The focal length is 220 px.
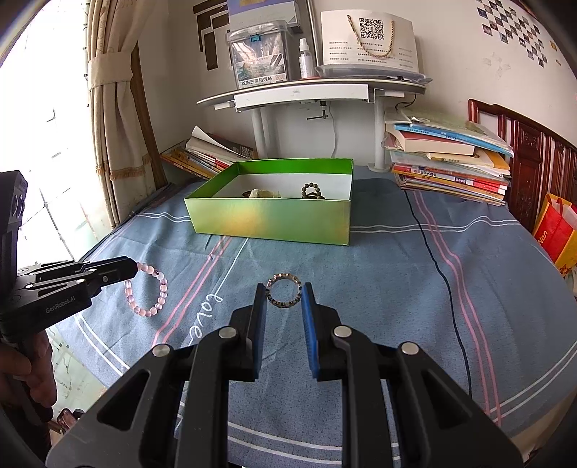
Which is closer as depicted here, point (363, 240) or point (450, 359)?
point (450, 359)

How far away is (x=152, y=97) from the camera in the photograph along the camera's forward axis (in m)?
0.499

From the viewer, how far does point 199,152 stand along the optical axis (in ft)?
1.806

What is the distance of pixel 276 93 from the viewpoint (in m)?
0.337

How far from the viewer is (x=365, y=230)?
1.113ft

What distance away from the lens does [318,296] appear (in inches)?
9.69

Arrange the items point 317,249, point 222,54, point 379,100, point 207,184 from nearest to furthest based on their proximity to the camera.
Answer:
point 317,249
point 207,184
point 379,100
point 222,54

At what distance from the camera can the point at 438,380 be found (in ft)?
0.143

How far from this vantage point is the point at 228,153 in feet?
1.897

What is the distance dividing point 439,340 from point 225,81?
81.2 cm

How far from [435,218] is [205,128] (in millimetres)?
744

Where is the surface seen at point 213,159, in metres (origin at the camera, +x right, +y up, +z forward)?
(-0.204, 0.211, 0.584)

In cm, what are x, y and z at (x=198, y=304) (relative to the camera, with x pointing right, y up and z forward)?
(-11.0, -8.8, 25.4)

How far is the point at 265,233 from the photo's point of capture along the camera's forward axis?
0.343m

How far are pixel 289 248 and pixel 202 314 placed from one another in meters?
0.156

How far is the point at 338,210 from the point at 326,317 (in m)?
0.216

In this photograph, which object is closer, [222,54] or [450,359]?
[450,359]
